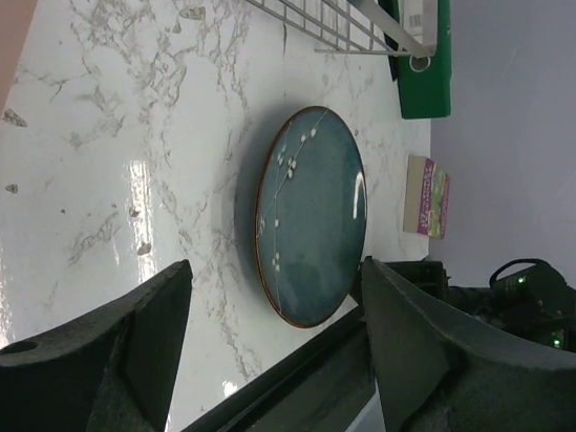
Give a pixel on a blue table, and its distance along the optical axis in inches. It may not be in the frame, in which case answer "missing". missing
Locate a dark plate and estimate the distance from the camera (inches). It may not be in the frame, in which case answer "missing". (310, 215), 16 inches
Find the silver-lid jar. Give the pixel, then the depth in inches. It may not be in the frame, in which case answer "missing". missing
